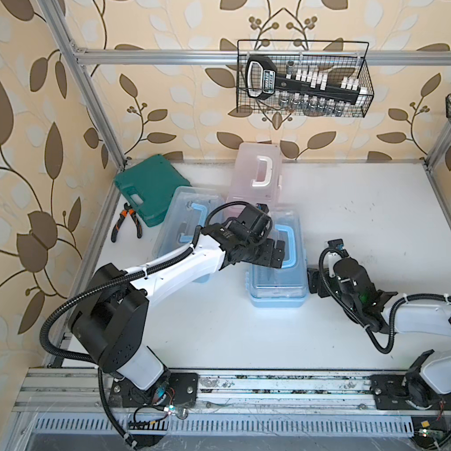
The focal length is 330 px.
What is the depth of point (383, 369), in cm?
78.6
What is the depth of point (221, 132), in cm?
117.5
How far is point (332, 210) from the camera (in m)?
1.092
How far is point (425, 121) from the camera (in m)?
1.118
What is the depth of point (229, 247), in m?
0.600
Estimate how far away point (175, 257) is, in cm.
52.0
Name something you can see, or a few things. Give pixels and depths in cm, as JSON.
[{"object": "green plastic tool case", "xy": [155, 180], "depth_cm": 111.2}]
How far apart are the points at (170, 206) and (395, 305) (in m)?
0.637
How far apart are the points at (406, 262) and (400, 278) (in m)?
0.062
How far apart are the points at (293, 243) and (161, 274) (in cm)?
44.5
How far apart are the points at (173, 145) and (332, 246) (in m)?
0.706
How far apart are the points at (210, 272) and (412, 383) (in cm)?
47.3
